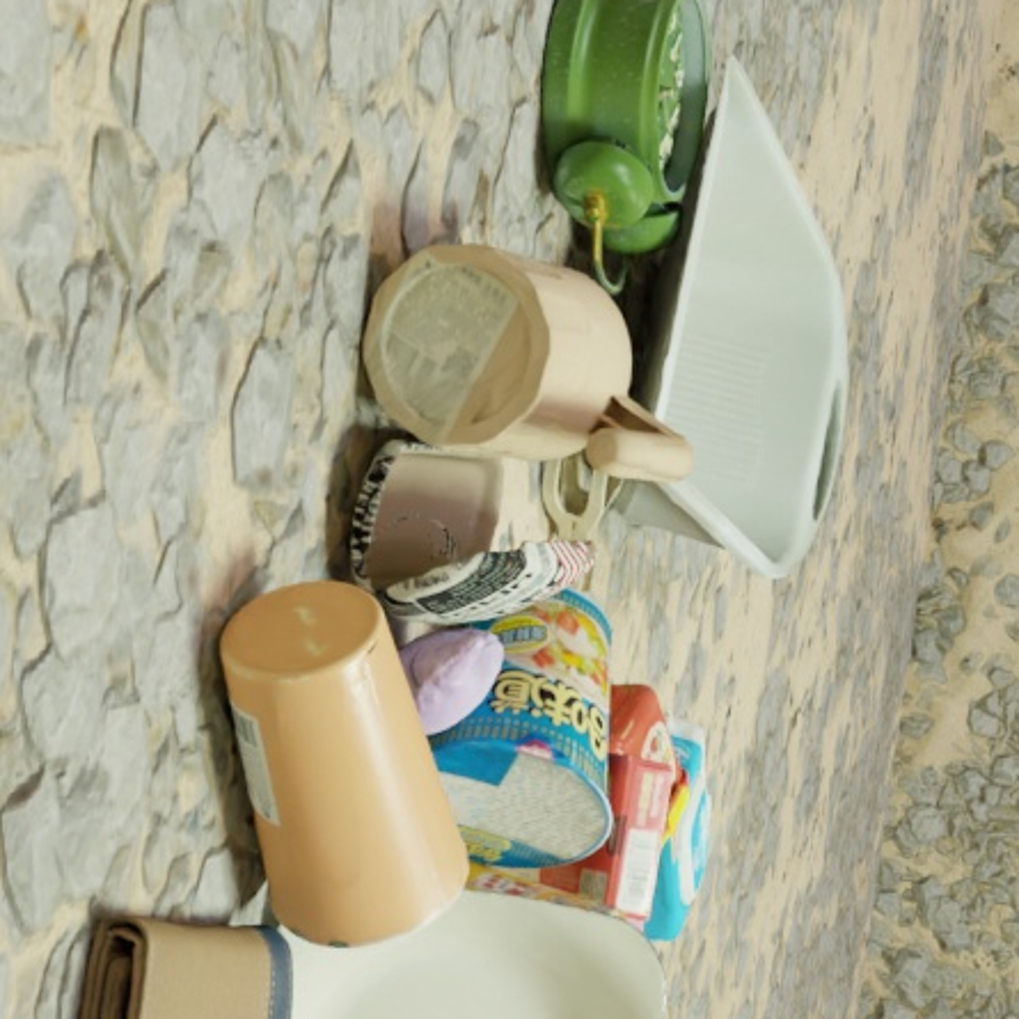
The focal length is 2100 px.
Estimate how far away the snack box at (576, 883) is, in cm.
103.1
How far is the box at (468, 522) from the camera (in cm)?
88.3
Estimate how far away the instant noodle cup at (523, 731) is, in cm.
96.8
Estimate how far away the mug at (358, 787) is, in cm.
77.1
